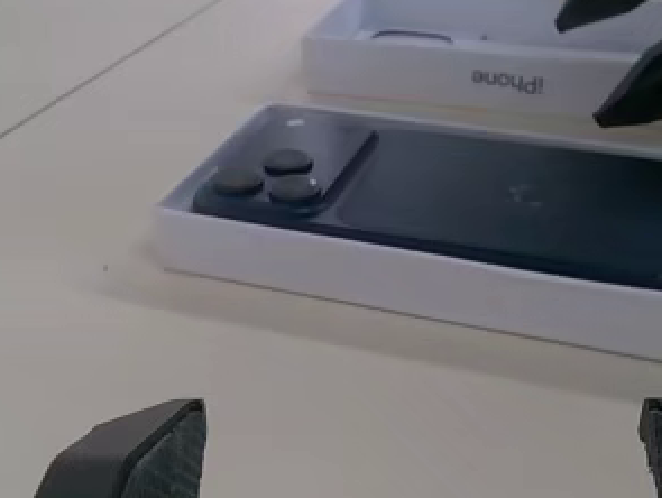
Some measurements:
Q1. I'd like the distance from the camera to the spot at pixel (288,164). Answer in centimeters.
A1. Approx. 28.6 centimeters

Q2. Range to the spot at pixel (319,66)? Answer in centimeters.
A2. Approx. 41.3 centimeters

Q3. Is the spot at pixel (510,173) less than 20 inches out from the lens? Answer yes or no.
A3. Yes

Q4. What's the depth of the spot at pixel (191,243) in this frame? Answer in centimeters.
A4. Approx. 27.4 centimeters

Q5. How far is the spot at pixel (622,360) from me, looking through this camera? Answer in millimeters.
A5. Approx. 243 millimeters

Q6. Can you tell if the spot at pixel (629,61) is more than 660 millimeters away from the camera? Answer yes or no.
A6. No

